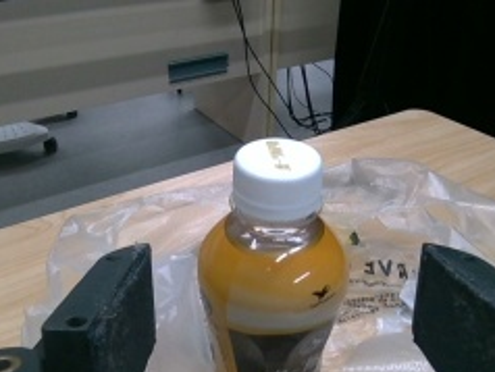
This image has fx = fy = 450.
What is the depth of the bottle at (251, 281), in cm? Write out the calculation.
Actual span: about 5.4 cm
Endpoints: (200, 289), (346, 269)
Apparent span = sqrt((346 - 200)^2 + (289 - 269)^2) = 147 px
Distance = focal length * actual span / apparent span = 450 * 5.4 / 147 = 16.5 cm
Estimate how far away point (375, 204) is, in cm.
30.3
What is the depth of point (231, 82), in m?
1.74
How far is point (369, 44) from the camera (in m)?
1.35
